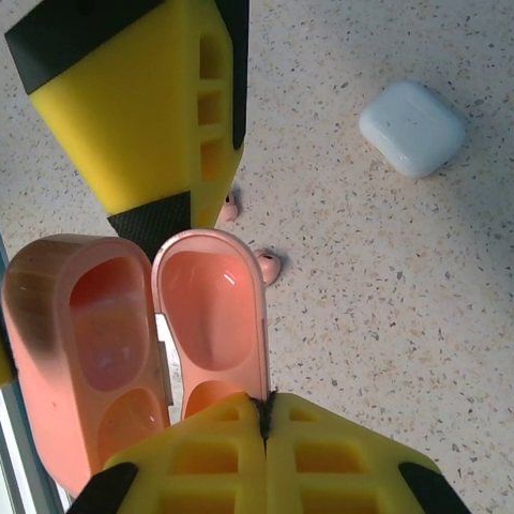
Is the salmon-pink charging case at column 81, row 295 within a radius of 4.2 inches around the gripper fingertips? -> yes
